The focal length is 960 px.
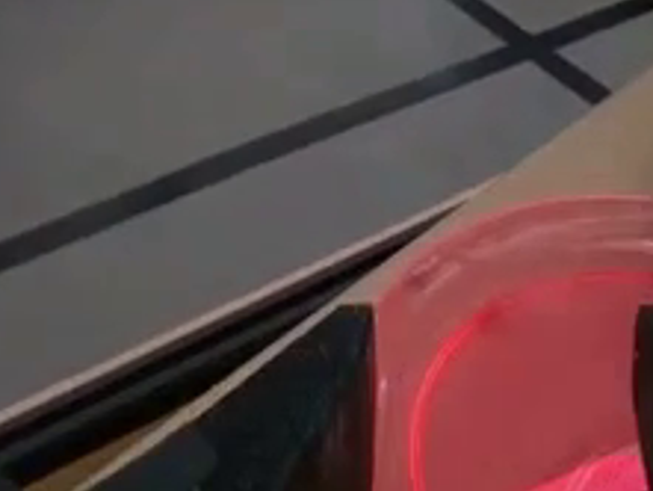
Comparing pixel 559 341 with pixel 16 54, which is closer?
pixel 559 341

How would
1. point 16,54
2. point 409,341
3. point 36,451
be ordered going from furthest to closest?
point 16,54 > point 36,451 > point 409,341

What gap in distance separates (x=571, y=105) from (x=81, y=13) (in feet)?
3.96

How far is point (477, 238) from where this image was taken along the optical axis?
283mm

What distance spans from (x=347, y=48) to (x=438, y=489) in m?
2.09

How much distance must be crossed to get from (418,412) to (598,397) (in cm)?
4.7

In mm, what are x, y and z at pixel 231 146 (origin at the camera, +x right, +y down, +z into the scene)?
(-187, -205, 1989)

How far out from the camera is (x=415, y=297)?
25.3 centimetres

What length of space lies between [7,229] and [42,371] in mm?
366

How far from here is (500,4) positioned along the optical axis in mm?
2370

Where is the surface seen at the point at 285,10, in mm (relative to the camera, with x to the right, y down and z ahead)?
(-97, -585, 2375)

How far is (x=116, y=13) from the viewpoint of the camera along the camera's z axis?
2376 mm

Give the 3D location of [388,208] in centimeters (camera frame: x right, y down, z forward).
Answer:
(12.4, -7.2, 183.4)

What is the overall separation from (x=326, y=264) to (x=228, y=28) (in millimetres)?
1937

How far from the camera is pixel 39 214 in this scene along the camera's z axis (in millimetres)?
1859

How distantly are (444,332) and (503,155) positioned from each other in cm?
173.9

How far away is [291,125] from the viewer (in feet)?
6.67

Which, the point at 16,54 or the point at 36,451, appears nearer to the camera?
the point at 36,451

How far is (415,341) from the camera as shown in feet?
0.78

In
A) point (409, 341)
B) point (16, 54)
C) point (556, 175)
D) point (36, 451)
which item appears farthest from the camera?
point (16, 54)

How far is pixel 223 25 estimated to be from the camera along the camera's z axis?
232.3 centimetres

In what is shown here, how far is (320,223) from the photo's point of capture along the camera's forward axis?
71.43 inches
